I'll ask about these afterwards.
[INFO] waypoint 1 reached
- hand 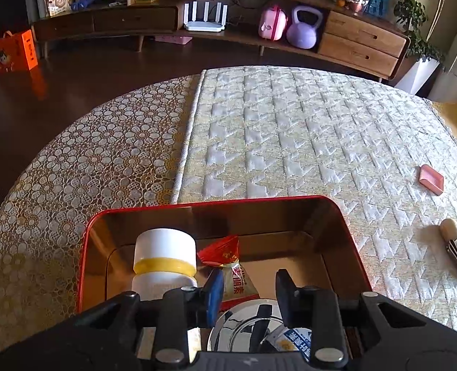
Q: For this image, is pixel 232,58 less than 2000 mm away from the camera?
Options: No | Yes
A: Yes
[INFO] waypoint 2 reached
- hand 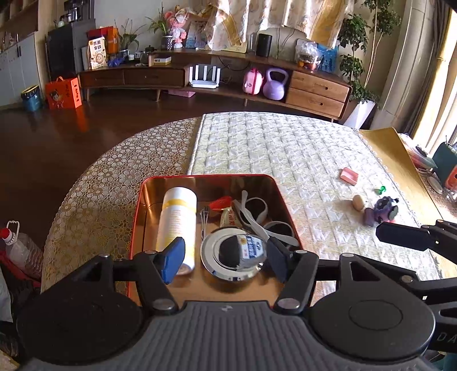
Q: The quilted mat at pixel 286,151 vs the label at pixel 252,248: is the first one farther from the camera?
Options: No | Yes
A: Yes
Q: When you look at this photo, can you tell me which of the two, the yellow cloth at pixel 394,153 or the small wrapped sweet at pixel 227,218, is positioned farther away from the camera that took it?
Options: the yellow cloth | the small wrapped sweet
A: the yellow cloth
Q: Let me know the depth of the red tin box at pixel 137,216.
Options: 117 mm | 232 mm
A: 232 mm
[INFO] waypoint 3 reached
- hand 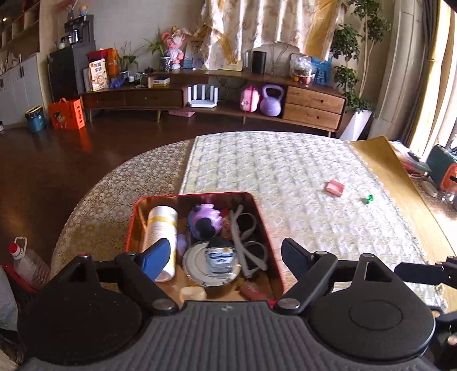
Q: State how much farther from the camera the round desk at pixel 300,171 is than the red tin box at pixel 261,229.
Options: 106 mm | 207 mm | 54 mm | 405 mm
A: 207 mm
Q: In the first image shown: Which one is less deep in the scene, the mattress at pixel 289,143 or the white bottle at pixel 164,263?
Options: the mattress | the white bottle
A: the white bottle
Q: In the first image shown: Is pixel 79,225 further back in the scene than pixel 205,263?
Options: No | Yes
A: Yes
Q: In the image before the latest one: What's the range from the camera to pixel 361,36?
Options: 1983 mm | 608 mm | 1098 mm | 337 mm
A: 1098 mm
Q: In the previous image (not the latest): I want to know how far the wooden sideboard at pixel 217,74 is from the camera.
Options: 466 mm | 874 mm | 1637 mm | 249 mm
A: 1637 mm
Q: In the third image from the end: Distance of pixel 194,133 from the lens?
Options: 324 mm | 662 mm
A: 324 mm
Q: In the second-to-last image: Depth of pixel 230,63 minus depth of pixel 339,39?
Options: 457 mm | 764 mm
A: 457 mm
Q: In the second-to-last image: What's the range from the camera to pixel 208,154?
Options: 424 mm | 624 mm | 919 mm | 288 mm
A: 424 mm
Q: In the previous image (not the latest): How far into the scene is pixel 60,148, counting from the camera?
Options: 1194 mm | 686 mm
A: 1194 mm
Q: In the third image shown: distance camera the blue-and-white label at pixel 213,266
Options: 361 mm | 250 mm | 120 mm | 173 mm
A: 250 mm
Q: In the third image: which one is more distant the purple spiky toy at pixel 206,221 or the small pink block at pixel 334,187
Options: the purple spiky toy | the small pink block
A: the small pink block
